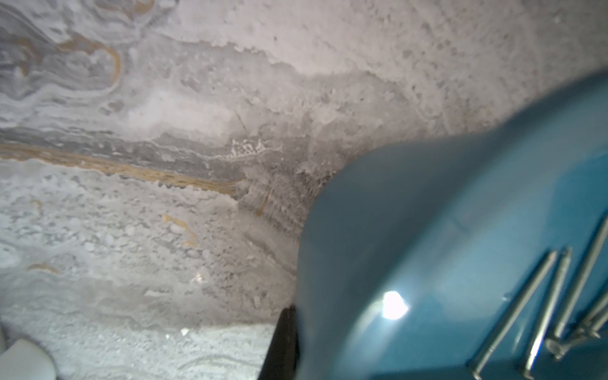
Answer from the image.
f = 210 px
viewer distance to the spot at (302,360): 0.068 metres.
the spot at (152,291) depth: 0.087 metres.
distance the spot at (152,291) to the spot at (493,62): 0.160 metres.
